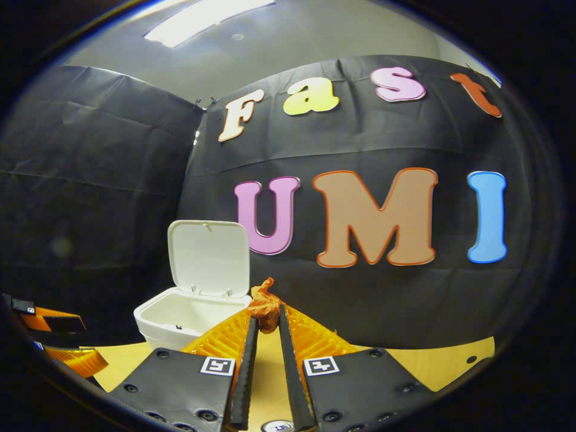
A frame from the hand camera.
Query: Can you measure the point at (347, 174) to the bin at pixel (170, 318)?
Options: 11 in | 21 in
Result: 21 in
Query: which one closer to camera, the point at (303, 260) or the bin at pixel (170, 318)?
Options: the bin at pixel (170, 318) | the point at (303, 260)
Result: the bin at pixel (170, 318)
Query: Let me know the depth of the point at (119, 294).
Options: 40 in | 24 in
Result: 24 in
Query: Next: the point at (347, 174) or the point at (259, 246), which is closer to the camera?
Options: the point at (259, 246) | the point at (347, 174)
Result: the point at (347, 174)
